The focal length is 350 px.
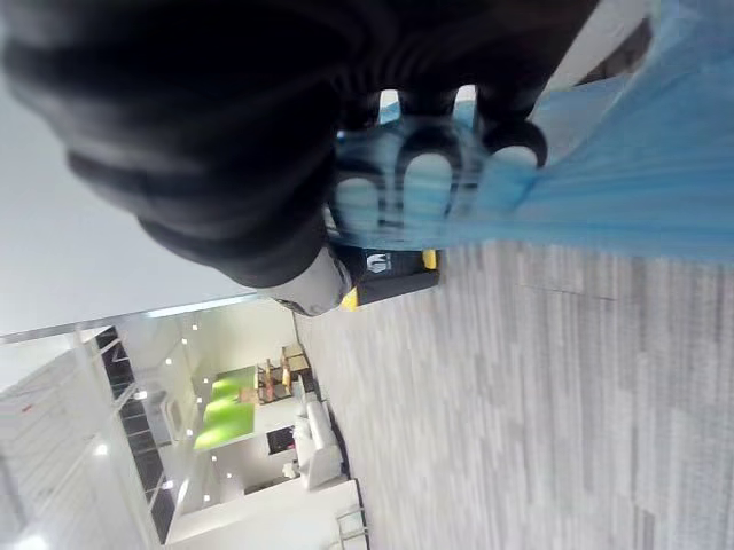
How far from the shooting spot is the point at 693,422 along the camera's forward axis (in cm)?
60.4

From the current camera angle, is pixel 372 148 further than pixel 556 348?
No

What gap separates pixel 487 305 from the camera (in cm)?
114.7

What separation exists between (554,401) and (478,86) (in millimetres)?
1062

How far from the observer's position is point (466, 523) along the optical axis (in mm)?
1591

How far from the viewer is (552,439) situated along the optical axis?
0.97 meters

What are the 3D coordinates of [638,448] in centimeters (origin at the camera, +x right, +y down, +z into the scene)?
(58.8, 34.1, 71.8)

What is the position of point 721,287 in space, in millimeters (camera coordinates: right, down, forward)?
(569, 2, 532)

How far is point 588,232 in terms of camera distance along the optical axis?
0.263 feet

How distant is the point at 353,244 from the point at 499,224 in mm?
49

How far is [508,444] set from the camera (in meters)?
1.17

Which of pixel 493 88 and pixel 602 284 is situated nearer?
pixel 493 88

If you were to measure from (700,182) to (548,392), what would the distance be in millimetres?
1037

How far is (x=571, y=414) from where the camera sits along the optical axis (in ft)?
2.89

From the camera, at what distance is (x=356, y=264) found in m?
0.12

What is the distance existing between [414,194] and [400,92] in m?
0.03

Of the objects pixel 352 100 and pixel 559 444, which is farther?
pixel 559 444

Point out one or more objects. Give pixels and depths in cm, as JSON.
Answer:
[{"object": "blue bag", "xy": [626, 172], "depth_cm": 7.9}]
